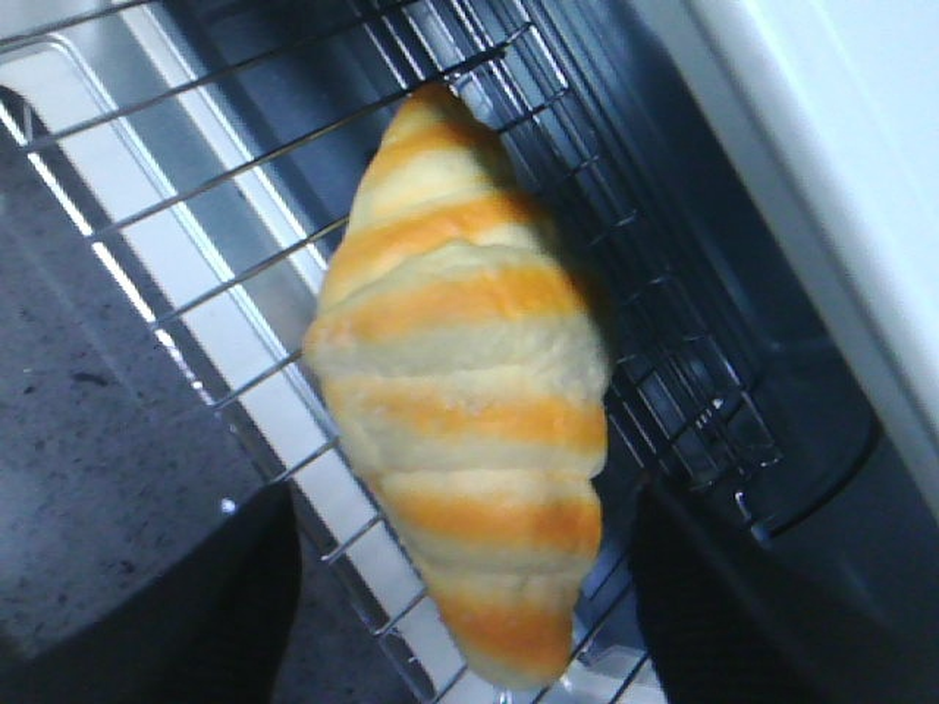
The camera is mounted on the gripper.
Aligning with the bread. Lateral correction? Vertical correction?

left 0 cm, then up 2 cm

Along the gripper's forward direction, how far do the fingertips have left to the bread?
1. 4 cm
2. 7 cm
3. 14 cm

1

